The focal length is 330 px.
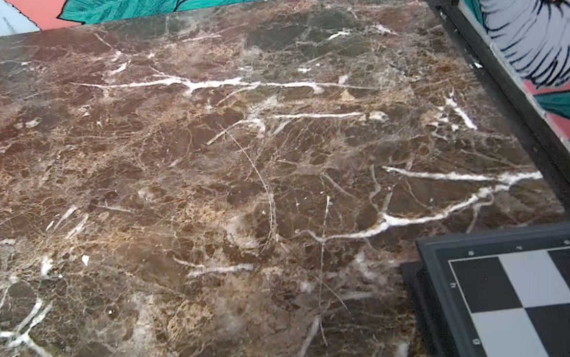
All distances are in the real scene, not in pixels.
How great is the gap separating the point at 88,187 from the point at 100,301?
0.331 ft

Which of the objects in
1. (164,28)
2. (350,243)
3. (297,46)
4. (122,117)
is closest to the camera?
(350,243)

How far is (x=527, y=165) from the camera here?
285 mm

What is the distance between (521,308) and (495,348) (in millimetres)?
27

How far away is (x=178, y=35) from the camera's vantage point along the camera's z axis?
1.299 ft

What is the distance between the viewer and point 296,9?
0.420 m

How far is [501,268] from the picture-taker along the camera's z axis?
19.9cm

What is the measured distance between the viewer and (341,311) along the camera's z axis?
8.68 inches

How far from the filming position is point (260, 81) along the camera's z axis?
34.7 cm

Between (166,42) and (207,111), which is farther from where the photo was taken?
(166,42)

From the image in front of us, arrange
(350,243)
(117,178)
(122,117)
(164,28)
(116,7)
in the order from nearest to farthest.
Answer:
(350,243) → (117,178) → (122,117) → (164,28) → (116,7)

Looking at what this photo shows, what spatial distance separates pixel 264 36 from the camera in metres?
0.390

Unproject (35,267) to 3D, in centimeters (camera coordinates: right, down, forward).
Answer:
(-19.3, 6.4, 23.3)

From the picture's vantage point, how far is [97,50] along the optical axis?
0.384m

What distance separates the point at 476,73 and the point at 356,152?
6.06 inches

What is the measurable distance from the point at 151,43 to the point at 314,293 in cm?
33.2

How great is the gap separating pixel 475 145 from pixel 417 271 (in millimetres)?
127

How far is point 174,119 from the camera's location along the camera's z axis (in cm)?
31.9

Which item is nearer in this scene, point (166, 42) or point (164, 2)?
point (166, 42)

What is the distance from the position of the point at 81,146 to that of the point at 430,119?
327 millimetres

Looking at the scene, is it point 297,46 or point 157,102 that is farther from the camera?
point 297,46

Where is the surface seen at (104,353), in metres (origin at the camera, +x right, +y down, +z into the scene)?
(-0.119, 0.107, 0.202)

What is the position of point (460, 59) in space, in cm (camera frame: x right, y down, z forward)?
(17.4, -11.2, 35.8)
